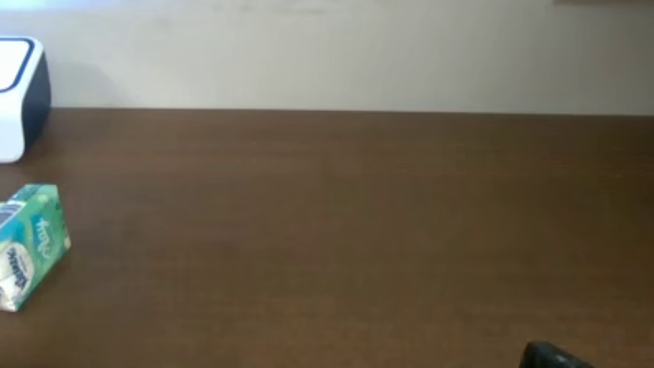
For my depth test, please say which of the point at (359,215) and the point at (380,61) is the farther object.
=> point at (380,61)
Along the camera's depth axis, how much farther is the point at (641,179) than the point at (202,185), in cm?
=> 8.6
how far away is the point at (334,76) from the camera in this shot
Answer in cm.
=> 62.3
